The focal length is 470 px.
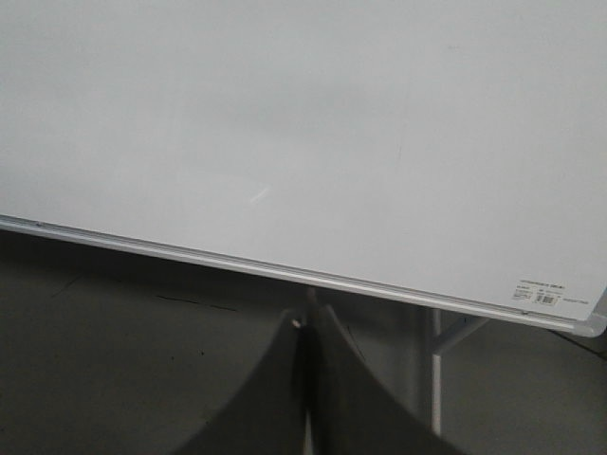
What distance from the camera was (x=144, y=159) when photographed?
17.62 inches

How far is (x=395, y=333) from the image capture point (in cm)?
115.0

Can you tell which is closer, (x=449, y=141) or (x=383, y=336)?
(x=449, y=141)

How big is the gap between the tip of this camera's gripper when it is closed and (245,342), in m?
1.037

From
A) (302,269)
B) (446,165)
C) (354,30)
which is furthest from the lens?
(302,269)

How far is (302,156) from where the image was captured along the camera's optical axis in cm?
43.0

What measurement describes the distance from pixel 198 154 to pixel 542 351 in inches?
42.48

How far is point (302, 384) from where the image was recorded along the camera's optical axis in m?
0.081

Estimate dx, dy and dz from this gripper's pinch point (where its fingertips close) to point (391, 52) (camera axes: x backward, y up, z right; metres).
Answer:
(-0.261, 0.164, 0.070)

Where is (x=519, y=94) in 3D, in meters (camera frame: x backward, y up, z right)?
(-0.385, 0.100, 0.179)

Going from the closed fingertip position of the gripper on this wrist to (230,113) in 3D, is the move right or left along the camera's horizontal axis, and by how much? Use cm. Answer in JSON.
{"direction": "left", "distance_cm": 6.5}

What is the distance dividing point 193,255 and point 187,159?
0.360 ft

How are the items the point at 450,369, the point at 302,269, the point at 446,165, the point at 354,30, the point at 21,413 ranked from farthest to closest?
the point at 450,369 → the point at 21,413 → the point at 302,269 → the point at 446,165 → the point at 354,30

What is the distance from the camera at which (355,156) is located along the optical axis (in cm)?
42.5

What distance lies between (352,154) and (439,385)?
2.471 feet

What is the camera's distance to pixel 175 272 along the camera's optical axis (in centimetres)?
118.9

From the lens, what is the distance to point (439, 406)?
97.6cm

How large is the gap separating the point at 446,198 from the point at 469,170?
0.034m

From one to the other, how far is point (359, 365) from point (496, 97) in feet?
1.184

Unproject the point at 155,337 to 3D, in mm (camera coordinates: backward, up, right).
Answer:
(-1098, -284, -341)

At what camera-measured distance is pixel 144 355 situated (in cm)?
107.5

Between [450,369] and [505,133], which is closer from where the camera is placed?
[505,133]

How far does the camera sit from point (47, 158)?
0.458 meters

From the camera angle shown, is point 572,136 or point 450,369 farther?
point 450,369

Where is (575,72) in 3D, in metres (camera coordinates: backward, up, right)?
(-0.373, 0.114, 0.217)

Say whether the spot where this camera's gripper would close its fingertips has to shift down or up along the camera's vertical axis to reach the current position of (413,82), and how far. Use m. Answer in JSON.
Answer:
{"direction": "up", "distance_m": 0.143}

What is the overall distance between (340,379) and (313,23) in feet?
1.128
